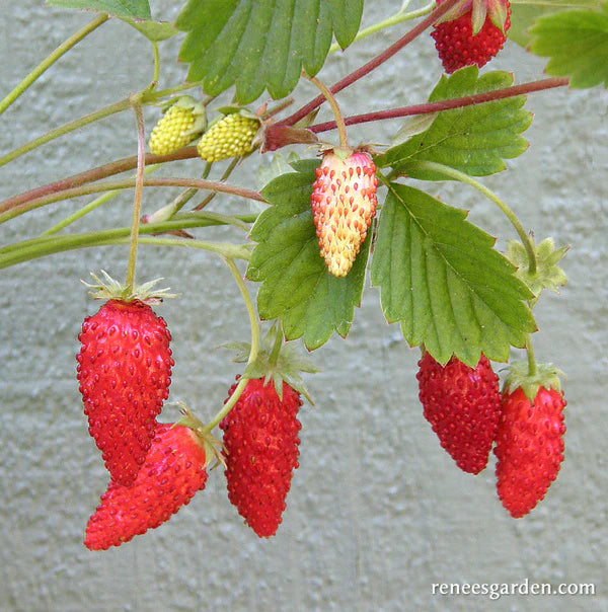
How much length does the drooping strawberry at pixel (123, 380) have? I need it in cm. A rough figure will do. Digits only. 3
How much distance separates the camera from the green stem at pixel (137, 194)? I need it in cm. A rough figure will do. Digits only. 15
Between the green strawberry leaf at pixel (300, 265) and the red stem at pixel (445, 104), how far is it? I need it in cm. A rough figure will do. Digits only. 3
